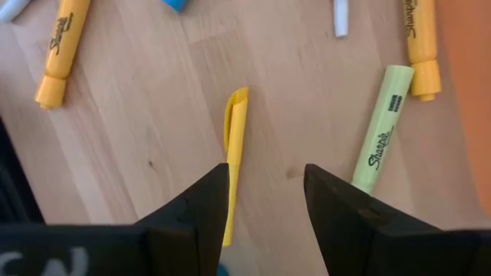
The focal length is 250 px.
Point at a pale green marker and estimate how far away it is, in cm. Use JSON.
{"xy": [381, 138], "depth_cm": 18.7}
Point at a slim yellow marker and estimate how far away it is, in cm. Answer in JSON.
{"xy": [233, 146], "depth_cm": 20.3}
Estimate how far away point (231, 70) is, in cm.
20.4
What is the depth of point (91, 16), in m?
0.205
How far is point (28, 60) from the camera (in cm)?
21.5
